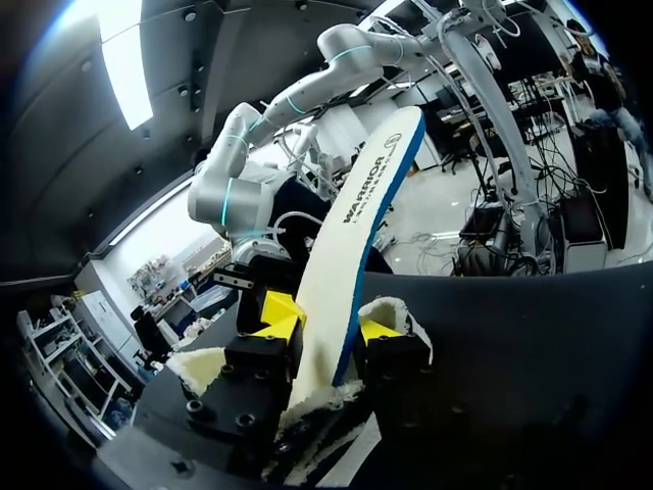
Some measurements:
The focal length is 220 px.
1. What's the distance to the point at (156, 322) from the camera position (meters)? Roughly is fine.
2.9
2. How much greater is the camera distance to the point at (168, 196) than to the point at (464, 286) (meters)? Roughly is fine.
3.4
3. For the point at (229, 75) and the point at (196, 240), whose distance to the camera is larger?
point at (196, 240)
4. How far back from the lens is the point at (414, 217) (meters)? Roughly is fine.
2.3
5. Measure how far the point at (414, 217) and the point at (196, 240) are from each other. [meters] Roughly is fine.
4.1
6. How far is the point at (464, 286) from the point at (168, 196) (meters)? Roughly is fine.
4.9
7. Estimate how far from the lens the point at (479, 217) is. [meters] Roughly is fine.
0.9
